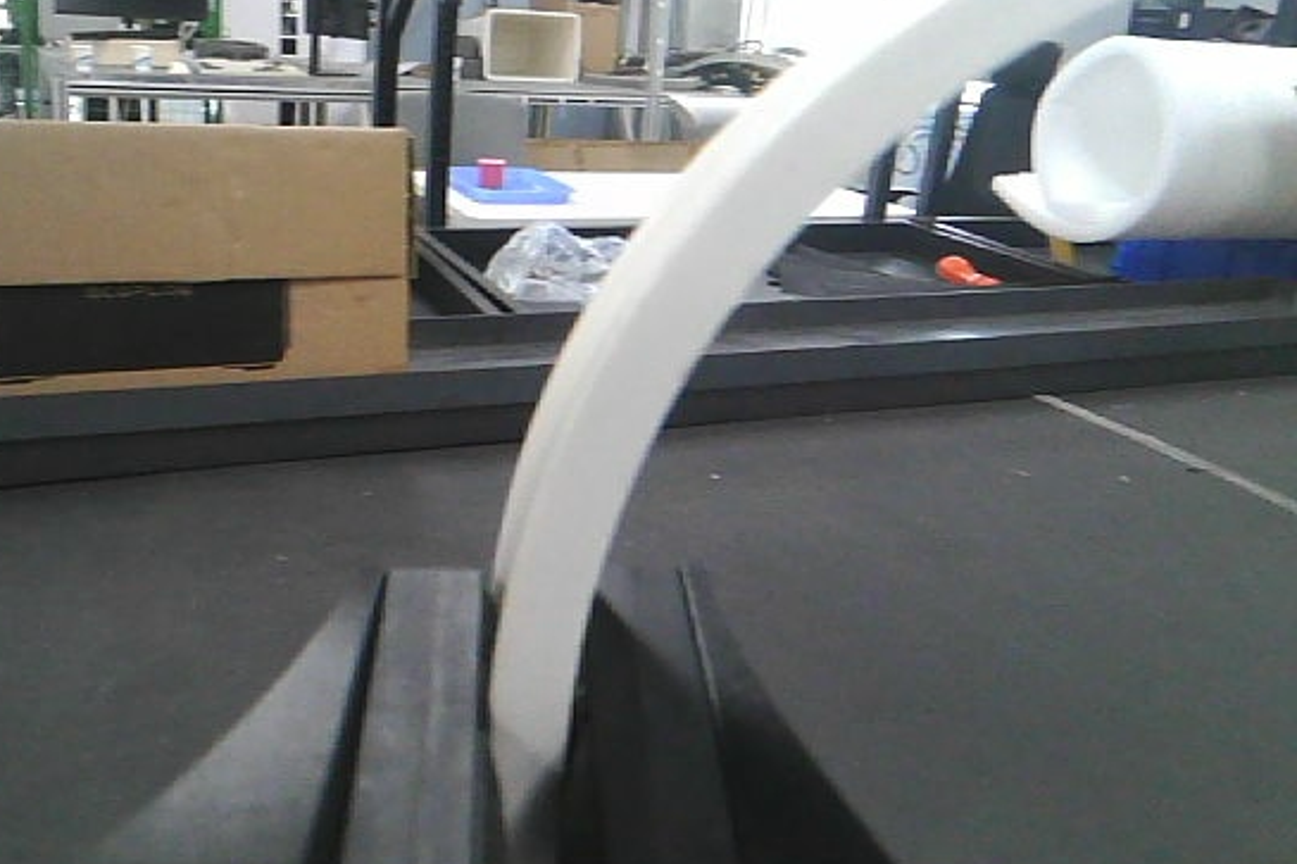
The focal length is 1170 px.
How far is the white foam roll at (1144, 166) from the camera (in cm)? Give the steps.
Physical span ≈ 29.4 cm
Opposite edges: (1144, 39), (1144, 241)
Span in pixels = 241 − 39 = 202 px
Distance = focal length × physical span ÷ span in pixels = 1170 × 29.4 ÷ 202 = 170.3 cm
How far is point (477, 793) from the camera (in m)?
0.08
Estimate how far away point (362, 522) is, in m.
0.92
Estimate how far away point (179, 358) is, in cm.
97.0
